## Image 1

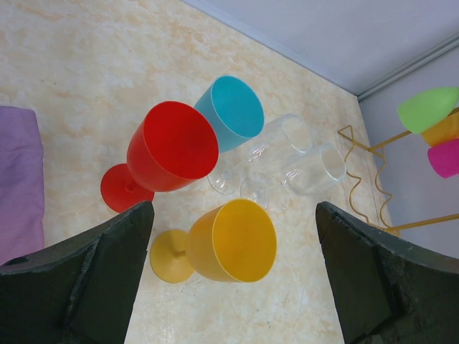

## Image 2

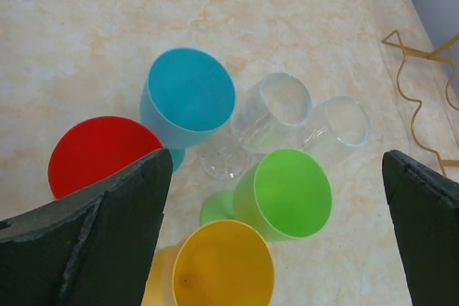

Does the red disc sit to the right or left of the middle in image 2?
left
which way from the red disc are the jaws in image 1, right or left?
right
